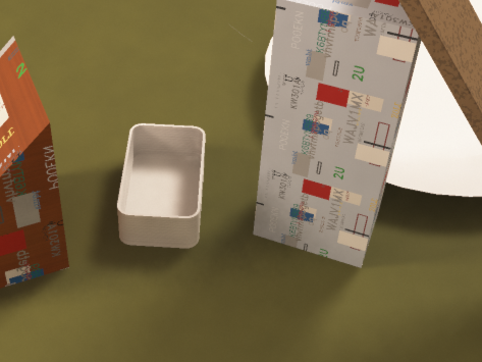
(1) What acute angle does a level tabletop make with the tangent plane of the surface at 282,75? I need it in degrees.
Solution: 90
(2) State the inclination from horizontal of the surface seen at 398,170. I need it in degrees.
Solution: 20
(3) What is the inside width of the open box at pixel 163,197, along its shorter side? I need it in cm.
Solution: 4.4
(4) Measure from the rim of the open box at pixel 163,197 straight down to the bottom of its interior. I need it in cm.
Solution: 2.5
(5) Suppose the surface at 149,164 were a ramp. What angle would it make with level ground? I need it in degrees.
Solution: 0
